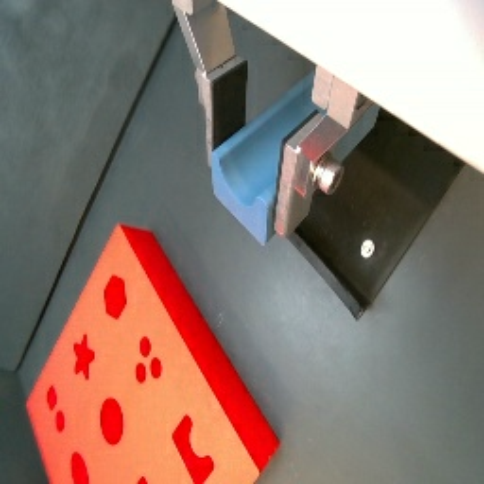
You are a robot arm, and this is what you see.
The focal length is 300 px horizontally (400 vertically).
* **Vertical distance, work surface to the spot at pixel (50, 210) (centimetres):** 3.5
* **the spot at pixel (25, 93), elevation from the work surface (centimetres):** 8.7
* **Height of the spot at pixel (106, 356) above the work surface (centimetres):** 5.0
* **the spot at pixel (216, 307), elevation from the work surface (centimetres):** 0.0
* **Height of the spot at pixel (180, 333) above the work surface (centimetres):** 4.8
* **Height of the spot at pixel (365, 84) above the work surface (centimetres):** 19.4
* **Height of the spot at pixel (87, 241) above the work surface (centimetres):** 0.0
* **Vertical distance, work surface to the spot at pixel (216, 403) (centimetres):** 4.9
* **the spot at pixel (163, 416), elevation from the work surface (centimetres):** 4.9
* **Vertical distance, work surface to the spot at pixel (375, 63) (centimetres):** 19.7
